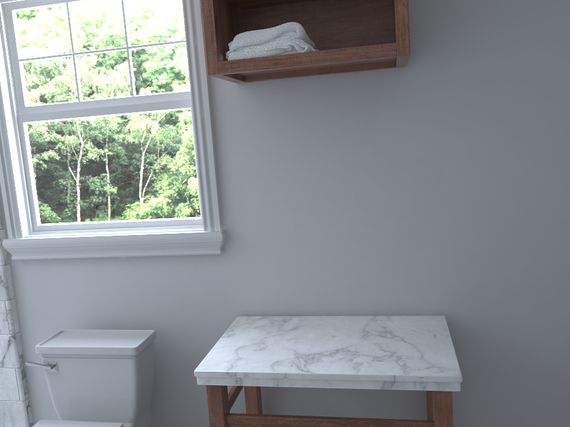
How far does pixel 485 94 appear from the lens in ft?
6.59

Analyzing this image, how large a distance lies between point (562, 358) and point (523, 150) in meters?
0.80

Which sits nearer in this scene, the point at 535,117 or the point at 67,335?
the point at 535,117

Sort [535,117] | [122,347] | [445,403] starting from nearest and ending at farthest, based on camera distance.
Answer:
[445,403]
[535,117]
[122,347]

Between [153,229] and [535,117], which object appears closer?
[535,117]

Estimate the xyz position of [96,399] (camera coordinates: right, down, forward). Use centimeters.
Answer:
(-76, 75, 220)

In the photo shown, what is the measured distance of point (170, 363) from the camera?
241cm

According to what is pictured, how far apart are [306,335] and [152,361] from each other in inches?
27.8

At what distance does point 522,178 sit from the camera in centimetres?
203

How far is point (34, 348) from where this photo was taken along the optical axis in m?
2.53

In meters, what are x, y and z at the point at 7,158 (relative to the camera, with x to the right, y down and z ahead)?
(-1.20, -0.24, 2.38)

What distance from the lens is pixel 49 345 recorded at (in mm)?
2222

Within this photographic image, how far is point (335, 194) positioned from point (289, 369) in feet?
2.39

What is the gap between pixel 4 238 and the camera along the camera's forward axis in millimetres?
2455

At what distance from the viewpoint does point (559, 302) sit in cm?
207

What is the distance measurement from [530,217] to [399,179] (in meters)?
0.49

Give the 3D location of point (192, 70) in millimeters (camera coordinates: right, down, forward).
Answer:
(-363, -561, 2170)

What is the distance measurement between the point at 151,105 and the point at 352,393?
1.45m

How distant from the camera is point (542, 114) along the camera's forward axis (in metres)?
1.98

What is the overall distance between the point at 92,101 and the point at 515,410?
214 cm

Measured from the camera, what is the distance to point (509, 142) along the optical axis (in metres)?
2.02

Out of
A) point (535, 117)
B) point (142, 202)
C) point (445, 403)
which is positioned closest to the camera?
point (445, 403)

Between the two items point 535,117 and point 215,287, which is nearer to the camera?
point 535,117
